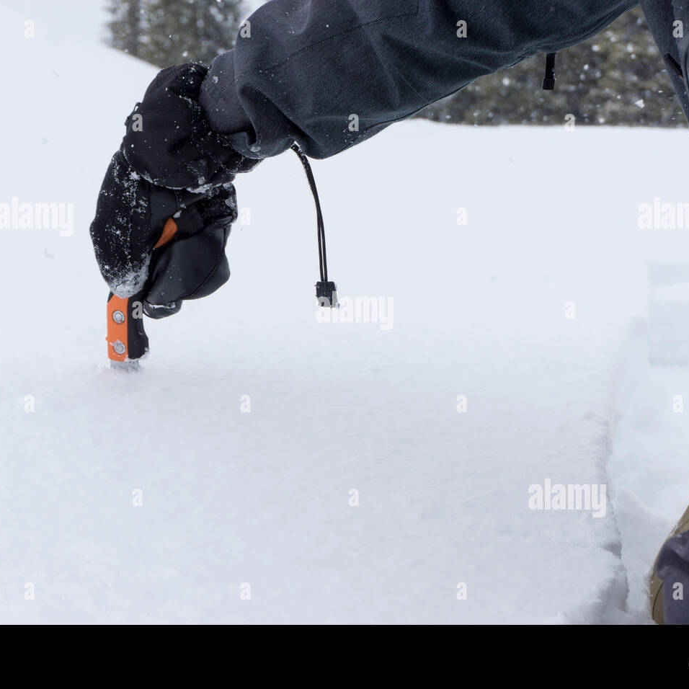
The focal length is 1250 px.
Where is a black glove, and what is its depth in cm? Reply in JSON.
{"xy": [163, 191], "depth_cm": 126.9}
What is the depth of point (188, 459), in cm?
115.8
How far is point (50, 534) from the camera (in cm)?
103.7
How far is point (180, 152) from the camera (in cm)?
119.5
